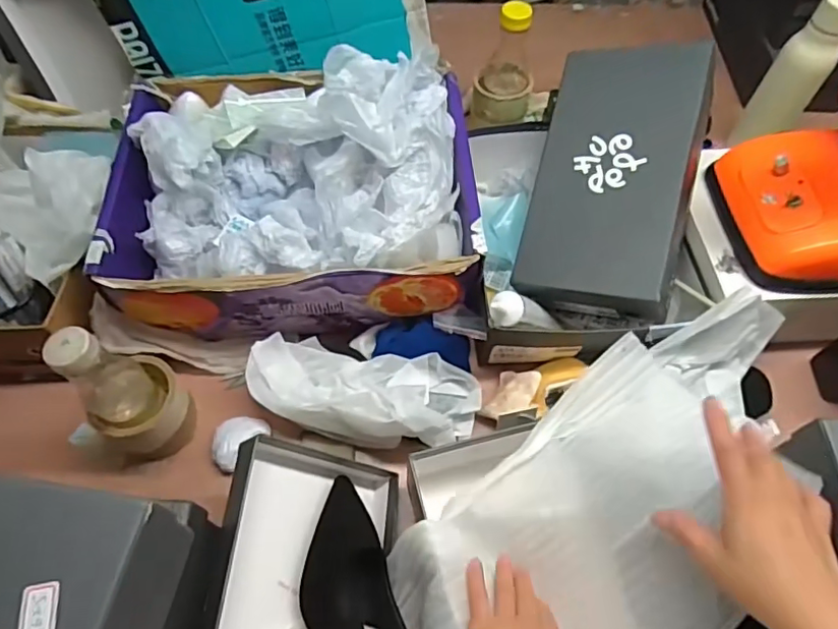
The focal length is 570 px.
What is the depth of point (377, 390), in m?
0.568
